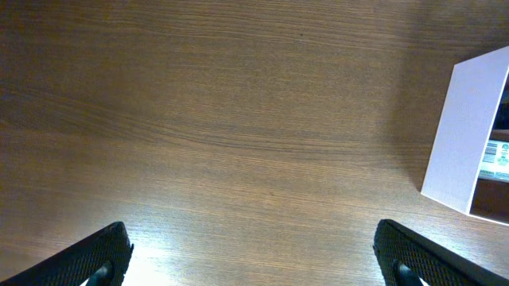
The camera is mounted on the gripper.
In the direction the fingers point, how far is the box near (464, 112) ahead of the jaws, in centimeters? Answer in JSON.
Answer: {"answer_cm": 23.3}
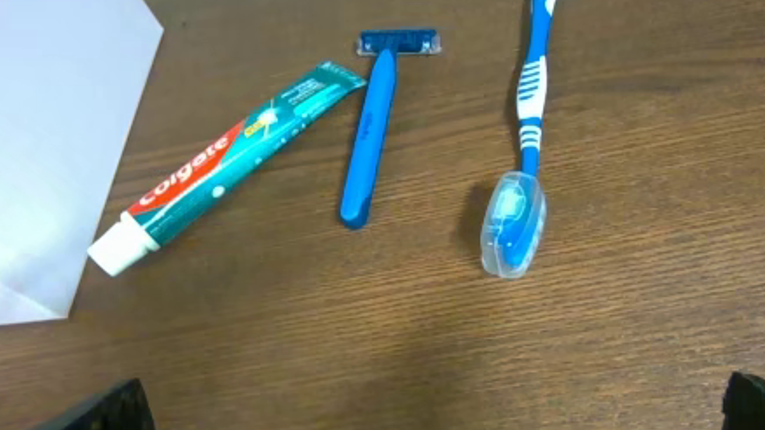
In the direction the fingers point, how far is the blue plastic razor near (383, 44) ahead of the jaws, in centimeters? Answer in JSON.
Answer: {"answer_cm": 23.0}
